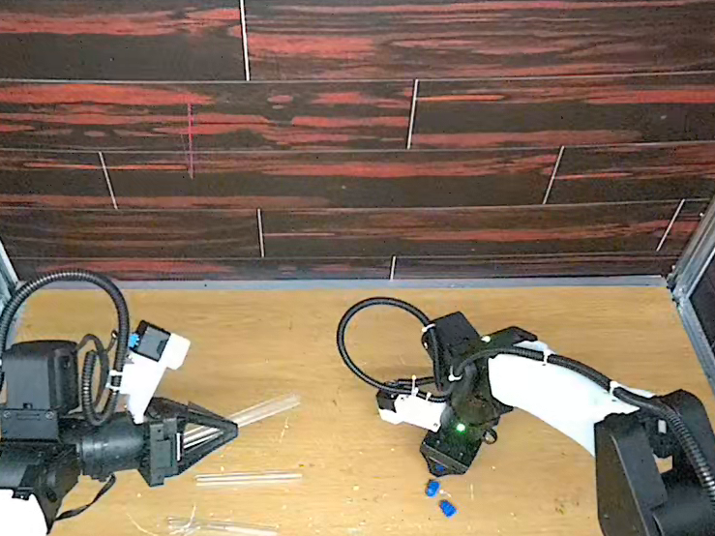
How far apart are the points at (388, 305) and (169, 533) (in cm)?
41.5
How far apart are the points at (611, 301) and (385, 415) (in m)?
0.512
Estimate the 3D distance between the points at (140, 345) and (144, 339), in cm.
0.8
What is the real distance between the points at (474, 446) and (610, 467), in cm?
32.9
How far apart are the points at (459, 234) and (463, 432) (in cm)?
39.0
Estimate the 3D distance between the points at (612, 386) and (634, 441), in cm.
6.2
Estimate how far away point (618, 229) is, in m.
1.164
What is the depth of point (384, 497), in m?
0.972
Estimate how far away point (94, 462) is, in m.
0.645
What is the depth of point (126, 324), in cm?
64.4
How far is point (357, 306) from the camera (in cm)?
88.9
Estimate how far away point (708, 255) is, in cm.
117.9
